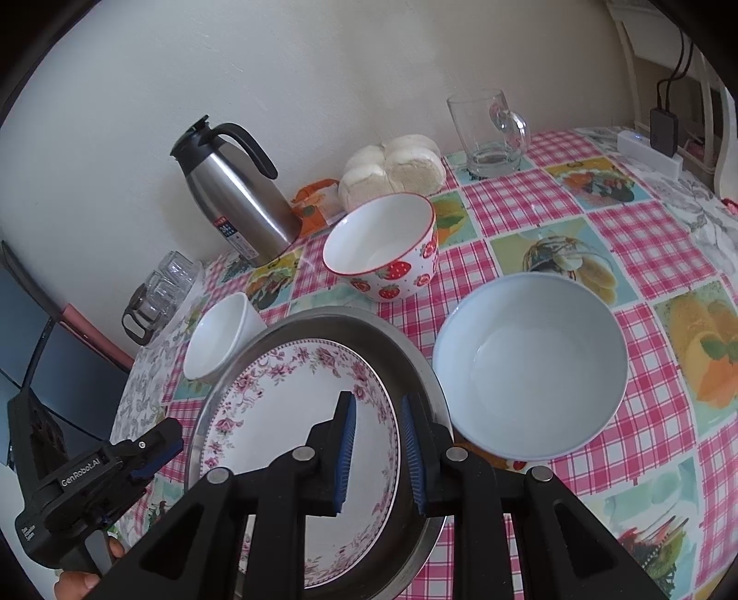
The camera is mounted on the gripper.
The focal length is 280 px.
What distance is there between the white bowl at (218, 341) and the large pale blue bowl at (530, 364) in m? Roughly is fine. roughly 0.35 meters
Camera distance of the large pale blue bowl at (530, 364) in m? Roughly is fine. roughly 0.16 meters
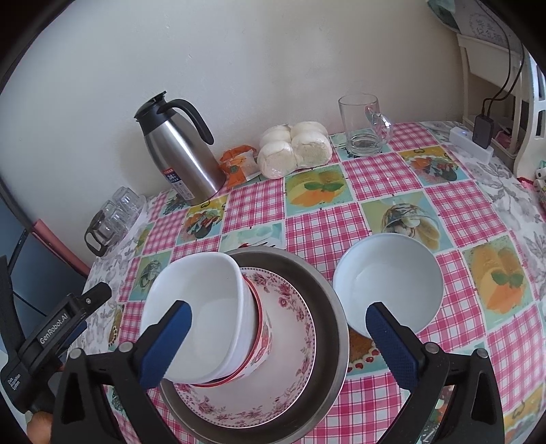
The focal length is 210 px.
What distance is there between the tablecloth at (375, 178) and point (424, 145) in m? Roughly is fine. roughly 0.18 meters
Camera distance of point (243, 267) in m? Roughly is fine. roughly 0.24 meters
